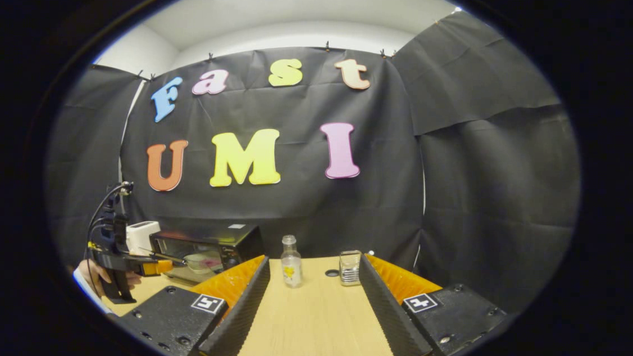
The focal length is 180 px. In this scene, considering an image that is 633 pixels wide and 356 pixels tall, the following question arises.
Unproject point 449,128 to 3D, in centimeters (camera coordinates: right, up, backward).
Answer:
(60.5, 26.6, -62.4)

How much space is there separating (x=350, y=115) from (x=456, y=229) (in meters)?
0.807

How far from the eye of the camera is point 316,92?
0.883 meters

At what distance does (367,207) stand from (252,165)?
1.952ft

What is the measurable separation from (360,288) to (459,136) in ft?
2.526

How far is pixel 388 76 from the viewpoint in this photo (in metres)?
0.935

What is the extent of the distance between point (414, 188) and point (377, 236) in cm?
33.6

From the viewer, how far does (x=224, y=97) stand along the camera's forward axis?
32.42 inches

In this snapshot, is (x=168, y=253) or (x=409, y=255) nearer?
(x=168, y=253)

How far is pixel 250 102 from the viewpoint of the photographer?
0.852 meters

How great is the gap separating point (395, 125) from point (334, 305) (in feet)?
3.140

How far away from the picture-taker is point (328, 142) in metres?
0.849

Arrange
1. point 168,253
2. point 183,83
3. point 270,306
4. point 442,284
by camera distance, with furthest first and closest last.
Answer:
point 183,83
point 442,284
point 168,253
point 270,306

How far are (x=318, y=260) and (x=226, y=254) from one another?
0.396m

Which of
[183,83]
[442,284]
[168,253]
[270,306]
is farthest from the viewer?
[183,83]

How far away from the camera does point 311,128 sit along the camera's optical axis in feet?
2.811

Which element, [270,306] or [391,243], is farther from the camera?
[391,243]

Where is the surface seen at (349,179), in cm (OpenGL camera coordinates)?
(15.6, -0.7, -83.7)

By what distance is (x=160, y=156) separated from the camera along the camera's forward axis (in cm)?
74.3

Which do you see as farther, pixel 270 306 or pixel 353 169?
pixel 353 169

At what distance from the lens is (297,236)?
794 millimetres

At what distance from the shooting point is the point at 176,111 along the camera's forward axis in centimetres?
77.6

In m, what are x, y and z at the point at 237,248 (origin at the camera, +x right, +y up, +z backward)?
(-0.200, -0.202, -0.395)
